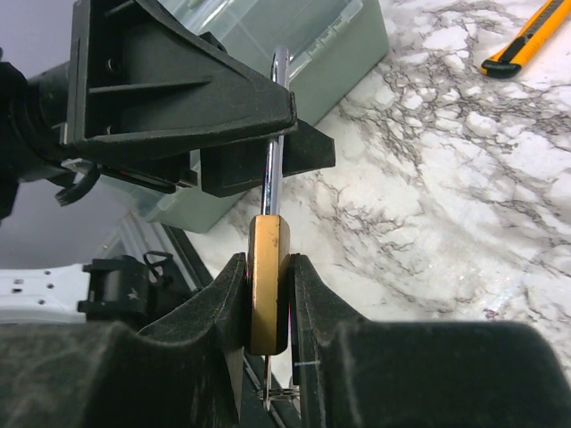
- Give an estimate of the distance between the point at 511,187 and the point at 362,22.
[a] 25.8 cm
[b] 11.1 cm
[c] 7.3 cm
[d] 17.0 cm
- [a]
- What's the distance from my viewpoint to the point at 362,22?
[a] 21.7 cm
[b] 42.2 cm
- [b]
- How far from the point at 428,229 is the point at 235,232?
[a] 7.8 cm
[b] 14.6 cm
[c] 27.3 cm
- [c]
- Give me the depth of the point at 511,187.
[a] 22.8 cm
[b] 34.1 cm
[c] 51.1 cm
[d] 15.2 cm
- [b]
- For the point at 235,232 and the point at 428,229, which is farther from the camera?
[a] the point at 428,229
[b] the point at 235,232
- [b]
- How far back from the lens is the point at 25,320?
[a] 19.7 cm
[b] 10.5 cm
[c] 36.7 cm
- [c]
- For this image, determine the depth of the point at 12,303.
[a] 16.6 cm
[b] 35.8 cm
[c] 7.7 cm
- [b]
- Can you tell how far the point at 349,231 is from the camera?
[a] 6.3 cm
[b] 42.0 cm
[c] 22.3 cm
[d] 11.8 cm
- [b]
